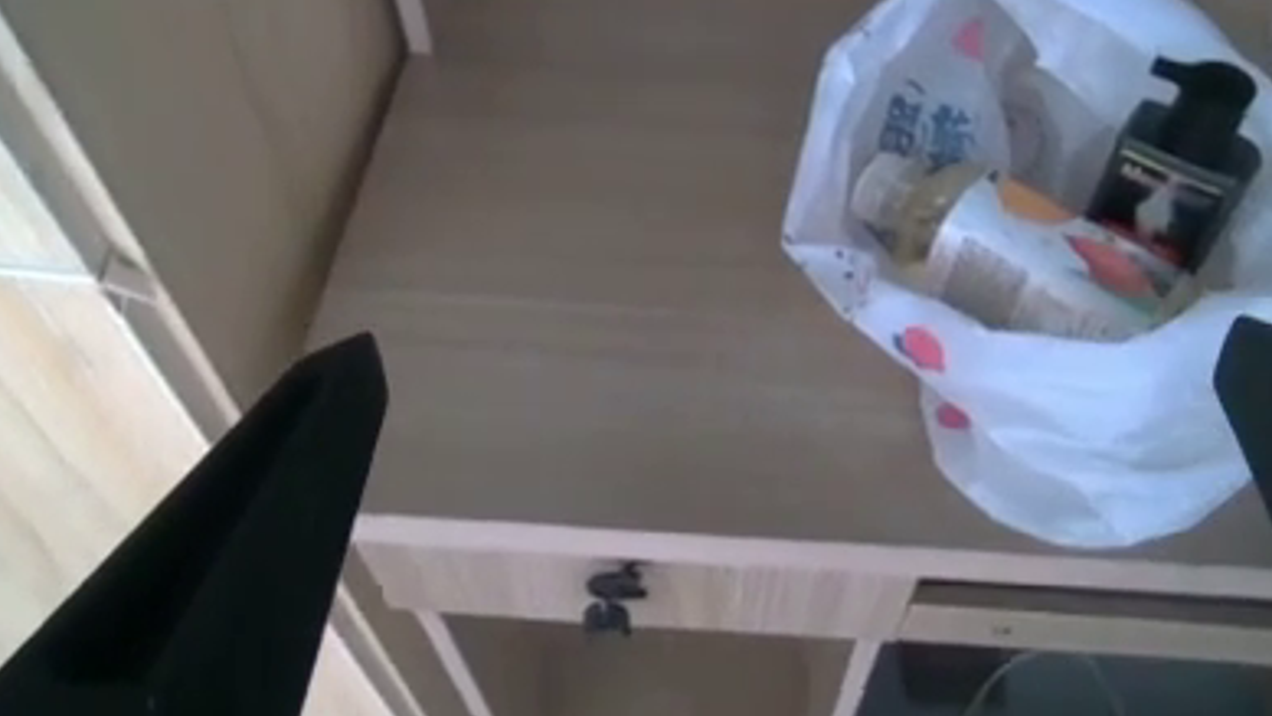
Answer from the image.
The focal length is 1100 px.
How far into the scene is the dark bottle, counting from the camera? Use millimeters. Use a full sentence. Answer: The camera is separated from the dark bottle by 499 millimetres.
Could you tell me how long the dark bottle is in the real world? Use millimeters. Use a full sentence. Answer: The longest side of the dark bottle is approximately 89 millimetres.
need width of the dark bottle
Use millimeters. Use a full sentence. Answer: The width across the dark bottle works out to 60 millimetres.
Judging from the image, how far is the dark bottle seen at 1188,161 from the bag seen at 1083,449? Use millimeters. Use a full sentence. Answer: The straight-line distance between the dark bottle seen at 1188,161 and the bag seen at 1083,449 is 154 millimetres.
